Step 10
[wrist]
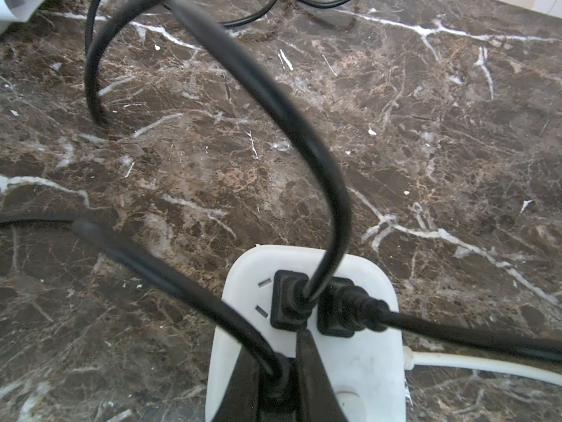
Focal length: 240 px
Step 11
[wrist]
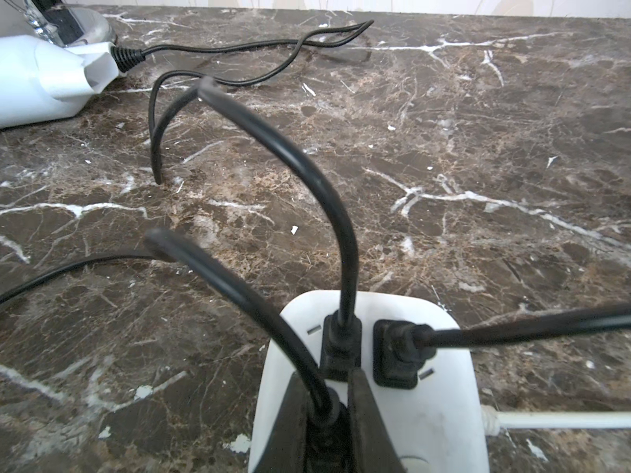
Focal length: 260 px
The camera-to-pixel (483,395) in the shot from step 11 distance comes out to 5.5 inches.
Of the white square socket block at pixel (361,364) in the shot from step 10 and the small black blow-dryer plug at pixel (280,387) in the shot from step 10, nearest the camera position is the small black blow-dryer plug.
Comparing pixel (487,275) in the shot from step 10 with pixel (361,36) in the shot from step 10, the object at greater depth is pixel (361,36) in the shot from step 10.
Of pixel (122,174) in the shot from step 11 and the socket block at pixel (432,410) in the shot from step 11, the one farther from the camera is pixel (122,174) in the shot from step 11.
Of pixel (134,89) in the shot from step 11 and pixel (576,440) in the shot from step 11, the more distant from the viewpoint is pixel (134,89) in the shot from step 11.
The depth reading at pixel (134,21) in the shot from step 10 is 8.7 inches.
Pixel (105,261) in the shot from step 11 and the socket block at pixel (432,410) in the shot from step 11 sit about 9.0 inches from each other.
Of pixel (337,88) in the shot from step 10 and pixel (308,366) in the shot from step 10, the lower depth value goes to pixel (308,366) in the shot from step 10.
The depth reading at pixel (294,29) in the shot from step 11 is 14.3 inches.
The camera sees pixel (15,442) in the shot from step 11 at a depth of 5.8 inches.
